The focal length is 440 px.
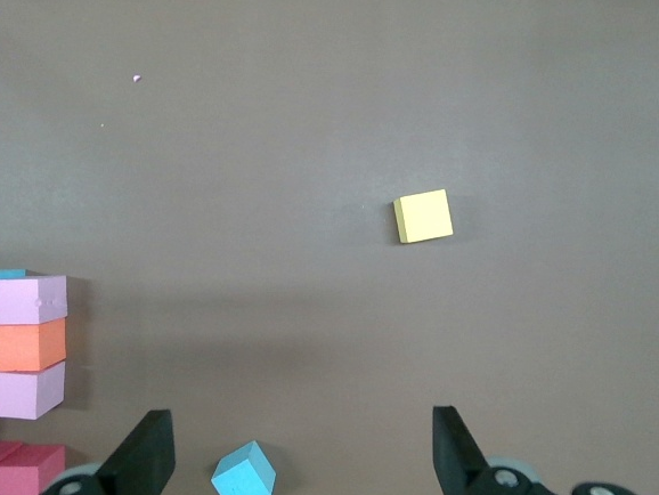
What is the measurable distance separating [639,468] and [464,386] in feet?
0.929

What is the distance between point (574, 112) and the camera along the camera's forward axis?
611 mm

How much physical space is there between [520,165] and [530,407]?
1.139 feet

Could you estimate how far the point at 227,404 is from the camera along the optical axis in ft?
2.095

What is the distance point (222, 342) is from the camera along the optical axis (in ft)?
2.085

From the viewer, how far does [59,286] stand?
24.57 inches

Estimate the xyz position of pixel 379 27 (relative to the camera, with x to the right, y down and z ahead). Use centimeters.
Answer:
(6.9, -30.5, 61.3)

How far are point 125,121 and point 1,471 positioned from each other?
50.5cm

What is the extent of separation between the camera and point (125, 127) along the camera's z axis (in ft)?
2.057

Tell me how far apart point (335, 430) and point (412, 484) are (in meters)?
0.138

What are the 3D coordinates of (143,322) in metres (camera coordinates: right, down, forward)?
(-0.270, 0.108, 0.638)

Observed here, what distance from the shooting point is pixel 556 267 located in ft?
2.034

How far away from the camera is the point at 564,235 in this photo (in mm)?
618

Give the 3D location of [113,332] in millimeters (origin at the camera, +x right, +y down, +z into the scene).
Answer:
(-314, 124, 639)

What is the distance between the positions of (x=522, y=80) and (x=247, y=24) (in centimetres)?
39.1

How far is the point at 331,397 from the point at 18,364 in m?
0.421

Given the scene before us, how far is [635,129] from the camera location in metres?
0.610

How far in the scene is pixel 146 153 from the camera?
2.059ft
